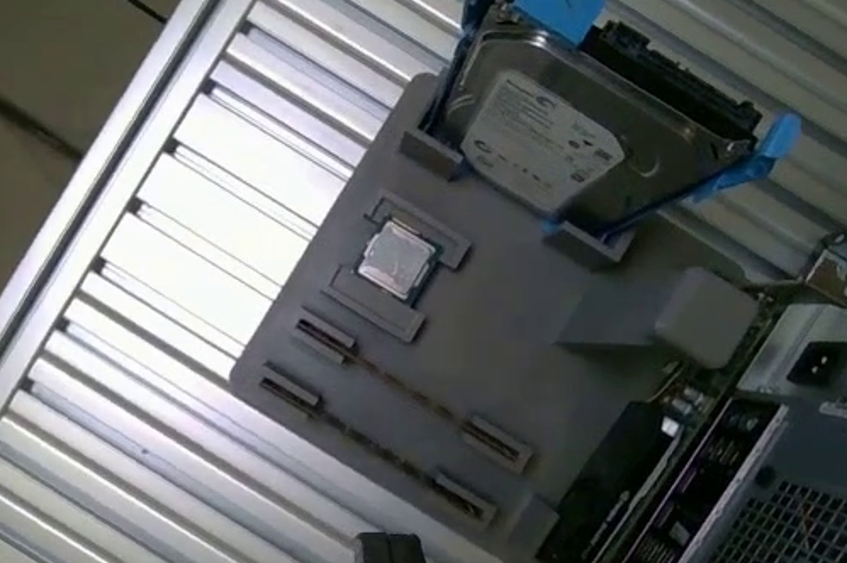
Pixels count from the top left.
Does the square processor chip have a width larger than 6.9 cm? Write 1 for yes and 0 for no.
0
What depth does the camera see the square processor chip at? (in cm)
35.8 cm.
